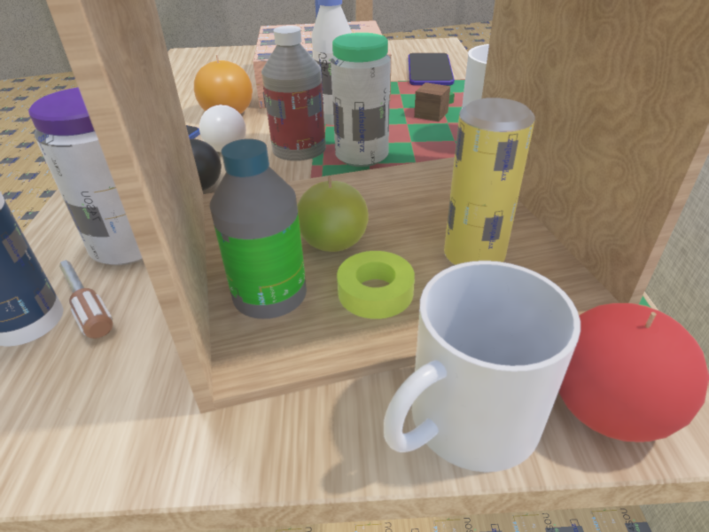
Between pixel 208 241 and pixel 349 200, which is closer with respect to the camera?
pixel 349 200

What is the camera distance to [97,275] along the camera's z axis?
1.484 feet

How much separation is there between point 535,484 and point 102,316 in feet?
1.068

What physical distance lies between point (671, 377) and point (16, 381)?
1.395 ft

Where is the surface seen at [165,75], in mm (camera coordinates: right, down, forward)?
(-150, -151, 396)

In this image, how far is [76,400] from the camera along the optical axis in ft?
1.139

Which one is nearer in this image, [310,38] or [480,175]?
[480,175]

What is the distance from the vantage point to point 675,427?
0.909 ft

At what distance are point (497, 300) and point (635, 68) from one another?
0.185 meters

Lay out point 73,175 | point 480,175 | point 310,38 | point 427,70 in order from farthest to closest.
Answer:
point 427,70
point 310,38
point 73,175
point 480,175

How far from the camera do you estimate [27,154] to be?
237.9 cm

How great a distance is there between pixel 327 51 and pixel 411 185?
0.744 feet

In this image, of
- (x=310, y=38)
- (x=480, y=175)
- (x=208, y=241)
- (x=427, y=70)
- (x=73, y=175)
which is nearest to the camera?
(x=480, y=175)

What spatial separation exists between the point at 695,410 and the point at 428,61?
2.426 ft

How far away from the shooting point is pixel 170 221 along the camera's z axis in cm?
29.3

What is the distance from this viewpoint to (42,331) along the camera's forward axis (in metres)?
0.394

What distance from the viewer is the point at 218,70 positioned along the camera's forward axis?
2.199 ft

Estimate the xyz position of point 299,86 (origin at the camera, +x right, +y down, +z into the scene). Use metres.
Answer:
(-0.062, -0.200, 0.558)

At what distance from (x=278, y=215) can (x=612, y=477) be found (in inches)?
10.35

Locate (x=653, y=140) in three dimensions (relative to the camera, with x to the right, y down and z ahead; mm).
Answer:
(200, -84, 334)

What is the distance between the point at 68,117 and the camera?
0.373 meters

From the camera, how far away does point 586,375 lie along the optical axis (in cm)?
28.5

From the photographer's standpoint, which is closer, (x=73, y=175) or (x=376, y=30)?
(x=73, y=175)
